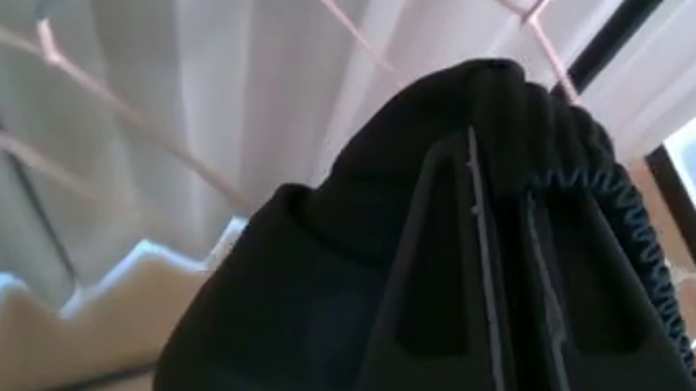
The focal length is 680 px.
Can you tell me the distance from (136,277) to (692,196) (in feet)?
4.524

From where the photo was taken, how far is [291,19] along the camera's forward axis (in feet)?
2.966

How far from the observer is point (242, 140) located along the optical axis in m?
1.183

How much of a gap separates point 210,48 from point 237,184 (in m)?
0.448

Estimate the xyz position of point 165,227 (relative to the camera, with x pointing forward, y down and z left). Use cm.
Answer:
(137.1, 5.9, 34.5)

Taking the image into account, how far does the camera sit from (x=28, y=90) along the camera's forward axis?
2.806 feet

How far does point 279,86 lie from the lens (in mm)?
1054

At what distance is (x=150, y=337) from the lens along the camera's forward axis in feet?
4.643

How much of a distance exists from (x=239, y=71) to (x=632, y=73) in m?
0.805

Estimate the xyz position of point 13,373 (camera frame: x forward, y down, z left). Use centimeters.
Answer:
(135.1, 32.3, 60.5)

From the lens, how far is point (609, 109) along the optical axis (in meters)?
1.474

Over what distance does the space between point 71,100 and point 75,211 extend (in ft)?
0.922

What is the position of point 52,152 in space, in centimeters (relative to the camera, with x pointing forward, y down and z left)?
(98.2, -5.9, 39.3)

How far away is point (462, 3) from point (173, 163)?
519 mm

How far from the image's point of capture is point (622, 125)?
62.68 inches

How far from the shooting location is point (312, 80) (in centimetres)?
102.9

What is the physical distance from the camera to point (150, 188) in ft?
3.991
